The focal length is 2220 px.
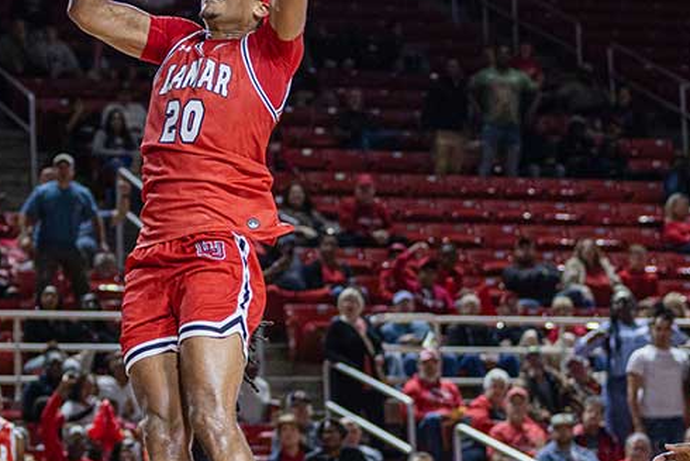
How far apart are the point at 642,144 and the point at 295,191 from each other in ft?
22.7

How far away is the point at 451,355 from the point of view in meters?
18.2

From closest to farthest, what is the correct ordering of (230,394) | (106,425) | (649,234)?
(230,394), (106,425), (649,234)

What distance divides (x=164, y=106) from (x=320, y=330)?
37.8 ft

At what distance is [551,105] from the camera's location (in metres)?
25.8

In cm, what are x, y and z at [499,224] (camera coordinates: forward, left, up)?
(2219, -152, 6)

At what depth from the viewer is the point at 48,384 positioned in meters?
15.7

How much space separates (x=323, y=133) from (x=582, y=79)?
414 cm

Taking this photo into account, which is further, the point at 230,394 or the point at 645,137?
the point at 645,137

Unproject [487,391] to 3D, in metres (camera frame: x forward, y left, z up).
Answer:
(16.90, -1.08, -1.21)

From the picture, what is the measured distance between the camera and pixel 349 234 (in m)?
20.6

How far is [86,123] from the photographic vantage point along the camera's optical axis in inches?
876

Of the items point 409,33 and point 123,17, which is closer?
point 123,17

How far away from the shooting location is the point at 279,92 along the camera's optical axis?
6740 mm

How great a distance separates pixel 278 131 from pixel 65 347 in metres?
7.24

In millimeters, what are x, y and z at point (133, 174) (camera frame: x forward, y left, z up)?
(20289, 1941, 517)

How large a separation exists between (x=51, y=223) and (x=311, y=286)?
2539 mm

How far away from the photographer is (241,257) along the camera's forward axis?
21.2 ft

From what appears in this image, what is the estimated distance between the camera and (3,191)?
22.4 meters

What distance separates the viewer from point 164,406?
6398 millimetres

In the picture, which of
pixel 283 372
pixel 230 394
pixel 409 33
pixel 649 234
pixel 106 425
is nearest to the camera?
pixel 230 394

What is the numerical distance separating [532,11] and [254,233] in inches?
884

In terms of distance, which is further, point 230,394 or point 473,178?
point 473,178
